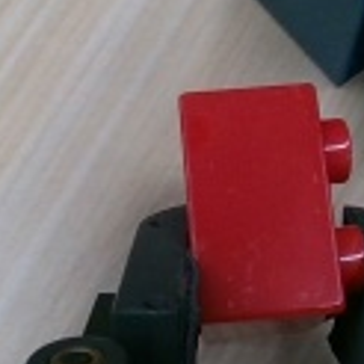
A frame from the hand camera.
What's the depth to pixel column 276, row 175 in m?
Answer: 0.087
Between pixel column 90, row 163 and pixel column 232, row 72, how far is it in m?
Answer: 0.034
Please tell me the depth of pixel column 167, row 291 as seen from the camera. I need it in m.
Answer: 0.078
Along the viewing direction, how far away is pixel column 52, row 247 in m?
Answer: 0.125
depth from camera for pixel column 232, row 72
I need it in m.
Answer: 0.133
